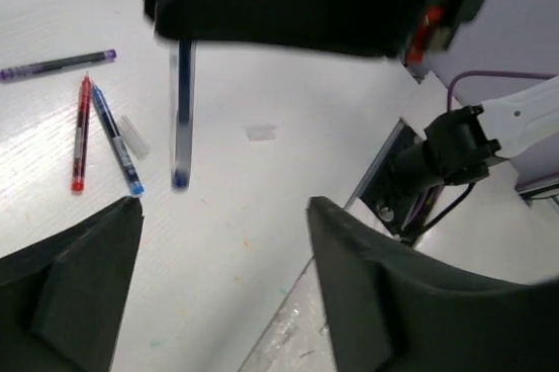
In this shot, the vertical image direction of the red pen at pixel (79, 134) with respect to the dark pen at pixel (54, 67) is down.
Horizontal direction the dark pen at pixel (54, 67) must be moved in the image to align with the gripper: right.
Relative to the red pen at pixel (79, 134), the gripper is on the right.
